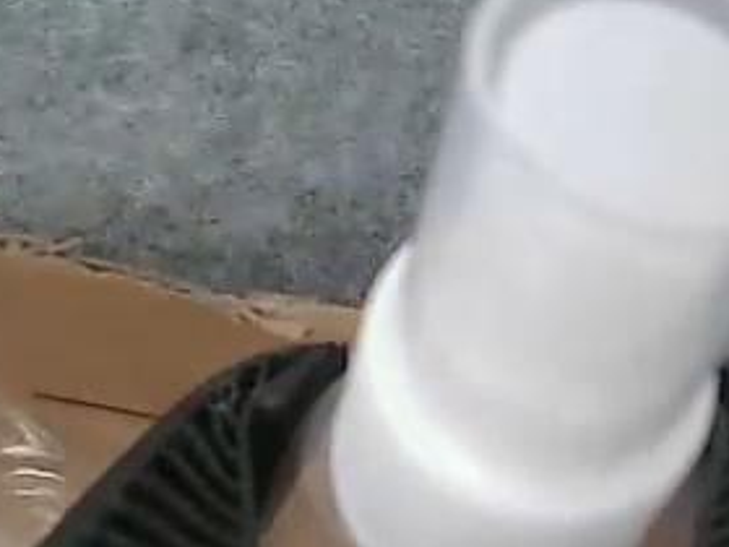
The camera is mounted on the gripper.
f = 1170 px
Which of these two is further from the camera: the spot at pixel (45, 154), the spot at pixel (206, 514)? spot at pixel (45, 154)
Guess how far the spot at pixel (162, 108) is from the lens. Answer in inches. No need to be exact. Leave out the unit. 10
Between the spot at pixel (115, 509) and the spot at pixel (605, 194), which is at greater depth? spot at pixel (115, 509)
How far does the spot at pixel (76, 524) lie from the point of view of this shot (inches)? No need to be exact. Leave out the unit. 4
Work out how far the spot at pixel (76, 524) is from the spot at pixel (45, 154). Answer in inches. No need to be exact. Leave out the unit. 6
